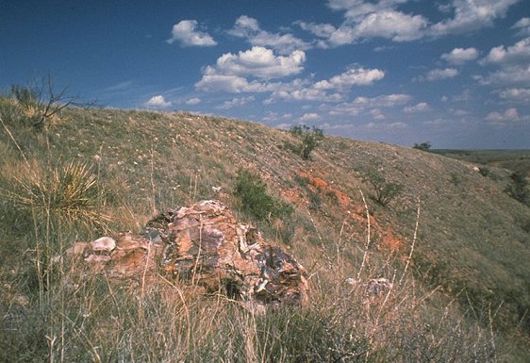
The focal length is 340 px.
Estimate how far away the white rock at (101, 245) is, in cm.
310.2
